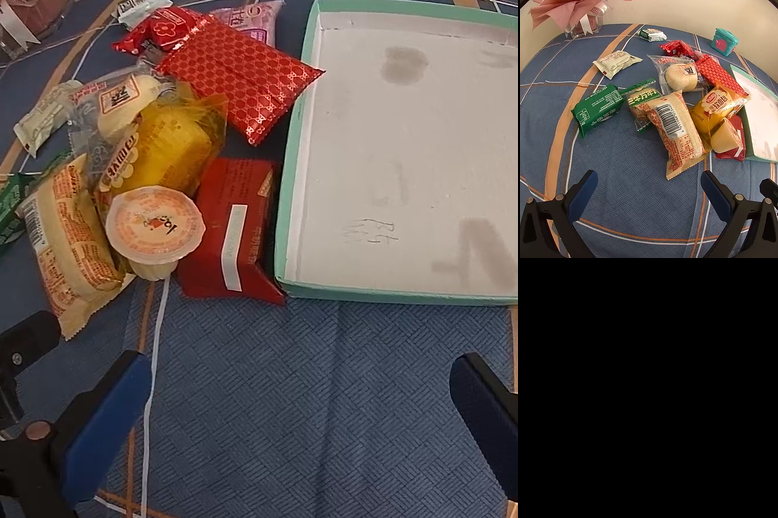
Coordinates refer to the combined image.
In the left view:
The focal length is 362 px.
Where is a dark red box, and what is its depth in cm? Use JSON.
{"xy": [236, 231], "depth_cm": 17.5}
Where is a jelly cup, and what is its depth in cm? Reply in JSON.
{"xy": [154, 229], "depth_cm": 15.9}
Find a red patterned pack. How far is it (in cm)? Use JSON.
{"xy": [241, 81], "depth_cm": 20.4}
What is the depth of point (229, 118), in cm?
20.3
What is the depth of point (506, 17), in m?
0.215
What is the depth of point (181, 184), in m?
0.185
